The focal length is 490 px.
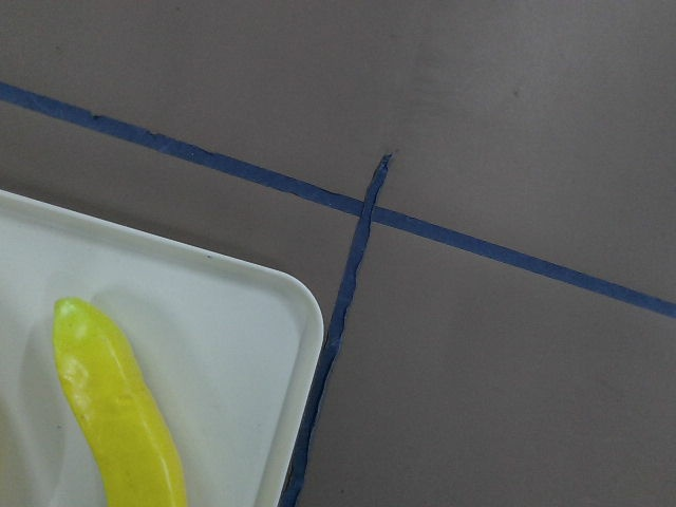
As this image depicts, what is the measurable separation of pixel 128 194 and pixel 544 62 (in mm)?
288

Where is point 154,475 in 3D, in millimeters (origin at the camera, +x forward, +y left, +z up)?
(237, 89, -106)

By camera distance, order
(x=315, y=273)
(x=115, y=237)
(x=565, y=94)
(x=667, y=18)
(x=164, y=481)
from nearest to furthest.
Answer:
(x=164, y=481) < (x=115, y=237) < (x=315, y=273) < (x=565, y=94) < (x=667, y=18)

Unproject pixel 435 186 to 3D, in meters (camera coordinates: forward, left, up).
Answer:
(0.316, -0.062, 0.045)

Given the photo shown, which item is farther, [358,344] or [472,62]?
[472,62]

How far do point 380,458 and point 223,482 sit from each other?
0.091 m

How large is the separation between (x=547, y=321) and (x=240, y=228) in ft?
0.680

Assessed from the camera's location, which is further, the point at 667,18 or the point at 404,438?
the point at 667,18

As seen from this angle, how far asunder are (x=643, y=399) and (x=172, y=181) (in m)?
0.339

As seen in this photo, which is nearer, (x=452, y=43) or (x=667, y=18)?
(x=452, y=43)

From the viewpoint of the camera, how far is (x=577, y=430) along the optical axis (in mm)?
321

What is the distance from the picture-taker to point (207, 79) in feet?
0.954

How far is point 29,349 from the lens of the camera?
258mm

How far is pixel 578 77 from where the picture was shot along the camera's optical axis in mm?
347

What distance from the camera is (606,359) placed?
33.1 centimetres

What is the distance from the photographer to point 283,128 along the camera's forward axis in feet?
0.977

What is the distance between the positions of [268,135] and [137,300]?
121mm

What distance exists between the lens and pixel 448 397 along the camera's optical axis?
0.305m

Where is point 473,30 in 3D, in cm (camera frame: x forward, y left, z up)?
(33.2, -9.1, 15.3)

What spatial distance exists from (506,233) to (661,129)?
0.153 metres

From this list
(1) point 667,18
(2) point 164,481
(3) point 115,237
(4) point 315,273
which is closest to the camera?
(2) point 164,481

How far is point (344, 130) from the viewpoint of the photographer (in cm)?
30.6

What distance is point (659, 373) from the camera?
33.9cm
